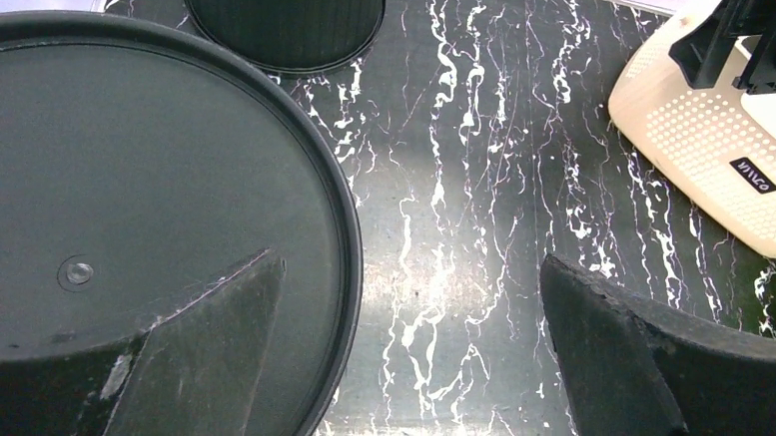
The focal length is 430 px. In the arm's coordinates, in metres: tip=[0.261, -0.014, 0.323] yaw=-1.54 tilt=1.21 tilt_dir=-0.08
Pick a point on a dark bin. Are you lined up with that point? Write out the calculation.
Dark bin: at (290, 9)
Where the gripper would land if lowered vertically: (325, 311)
Error right in the image ≈ -0.062 m
Error up in the image ≈ 0.275 m
Image right, in the arm's axes = (cos(yaw), sin(yaw)) = (cos(-1.54), sin(-1.54)) = (0.031, -1.000)
Image up, in the arm's axes = (-sin(yaw), cos(yaw)) = (1.000, 0.031)
Move = error right × image right + error up × image up = -0.062 × (0.031, -1.000) + 0.275 × (1.000, 0.031) = (0.273, 0.071) m
Goal = tip + move = (0.261, -0.014) + (0.273, 0.071) = (0.534, 0.057) m
Length of the move = √(0.273² + 0.071²) = 0.282 m
Lined up (within 0.02 m)? 0.282 ≥ 0.02, so no
